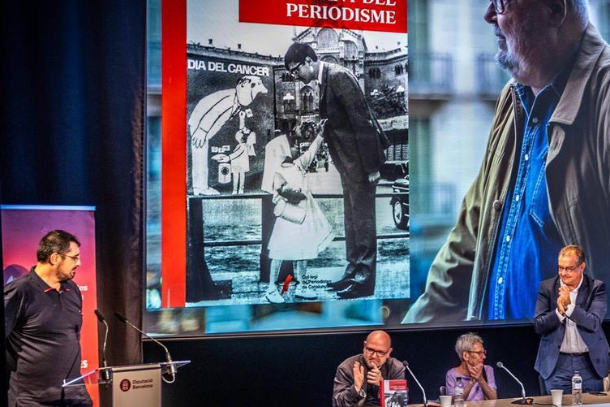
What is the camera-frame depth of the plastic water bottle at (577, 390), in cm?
486.7
